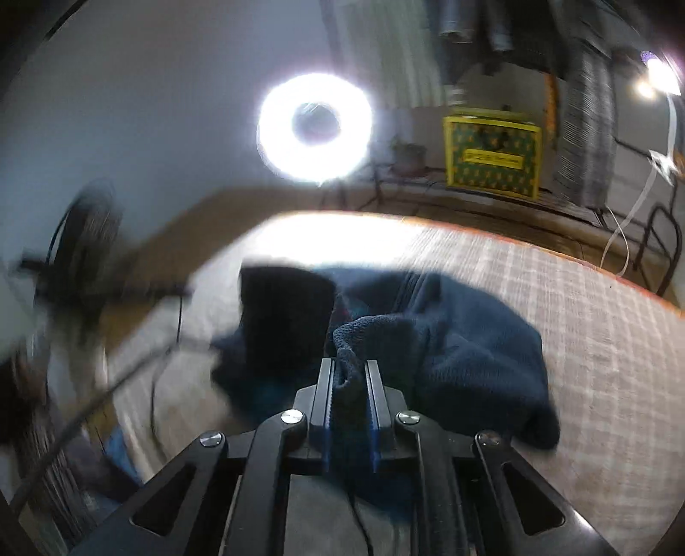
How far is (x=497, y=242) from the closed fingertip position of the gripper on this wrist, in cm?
37.5

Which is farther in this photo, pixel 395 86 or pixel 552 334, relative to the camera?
pixel 395 86

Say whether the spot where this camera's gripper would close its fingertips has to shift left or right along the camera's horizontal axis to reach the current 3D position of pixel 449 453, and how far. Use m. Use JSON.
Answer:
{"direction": "right", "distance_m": 0.029}

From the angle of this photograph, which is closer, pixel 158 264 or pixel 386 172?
pixel 386 172

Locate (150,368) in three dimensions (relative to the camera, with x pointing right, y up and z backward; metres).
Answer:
(-0.312, -0.116, -0.334)

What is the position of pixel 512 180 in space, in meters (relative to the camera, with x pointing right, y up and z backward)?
(0.596, 0.409, -0.715)

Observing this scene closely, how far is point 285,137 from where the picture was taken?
580 mm

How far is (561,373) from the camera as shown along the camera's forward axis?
0.666 ft

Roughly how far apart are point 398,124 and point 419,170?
0.217 m

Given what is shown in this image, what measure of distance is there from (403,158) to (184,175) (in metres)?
2.096

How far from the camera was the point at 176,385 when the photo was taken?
30.1 cm

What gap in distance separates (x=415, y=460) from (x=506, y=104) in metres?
1.159

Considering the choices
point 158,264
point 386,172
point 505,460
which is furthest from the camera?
point 158,264

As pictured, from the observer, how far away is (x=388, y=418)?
79 millimetres

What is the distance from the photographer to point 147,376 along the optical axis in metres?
0.322

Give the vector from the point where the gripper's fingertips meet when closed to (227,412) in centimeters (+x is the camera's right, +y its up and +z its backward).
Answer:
(-13.4, -9.7, -13.4)

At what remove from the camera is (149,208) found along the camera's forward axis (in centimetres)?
186.0

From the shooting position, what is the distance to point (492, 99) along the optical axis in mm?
673

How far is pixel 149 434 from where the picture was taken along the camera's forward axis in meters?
0.243

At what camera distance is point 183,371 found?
1.050 feet

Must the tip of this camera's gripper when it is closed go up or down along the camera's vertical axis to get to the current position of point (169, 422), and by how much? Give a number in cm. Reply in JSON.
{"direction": "down", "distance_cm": 12.5}

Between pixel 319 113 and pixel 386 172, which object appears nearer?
pixel 319 113

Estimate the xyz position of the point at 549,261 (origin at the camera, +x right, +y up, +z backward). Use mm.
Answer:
(330, 57, -322)

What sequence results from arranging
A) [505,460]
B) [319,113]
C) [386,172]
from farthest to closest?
1. [386,172]
2. [319,113]
3. [505,460]

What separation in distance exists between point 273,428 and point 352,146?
27.97 inches

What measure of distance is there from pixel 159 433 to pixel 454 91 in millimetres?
1192
